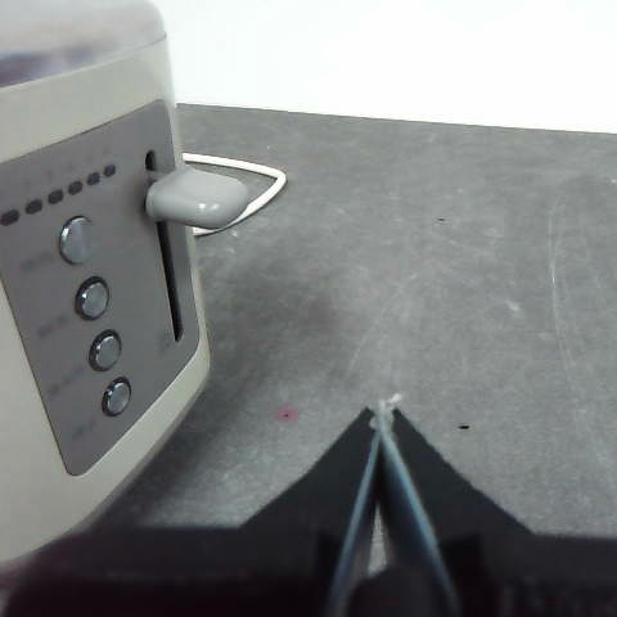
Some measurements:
<question>Is the toaster left or right of the gripper, and by how much (mm)? Reply in plain English.</question>
<answer>That's 96 millimetres left.</answer>
<question>Is the button seen at x=76, y=234 left or right of the gripper, and by how much (mm)? Reply in plain English.</question>
<answer>That's 92 millimetres left.</answer>
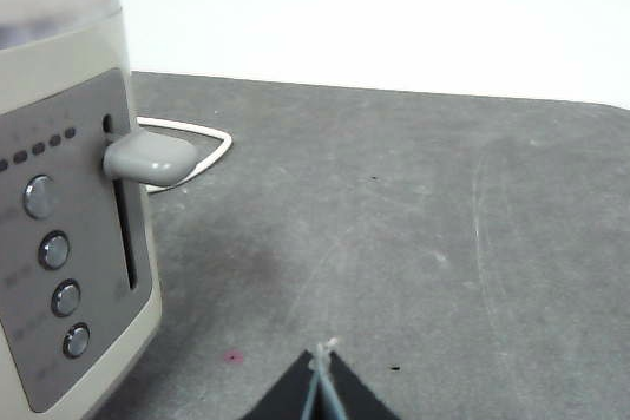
<question>Is the button seen at x=39, y=199 left or right of the gripper, and by how much (mm)? Reply in plain English.</question>
<answer>That's 92 millimetres left.</answer>
<question>Is the toaster left or right of the gripper, and by how much (mm)? Reply in plain English.</question>
<answer>That's 96 millimetres left.</answer>
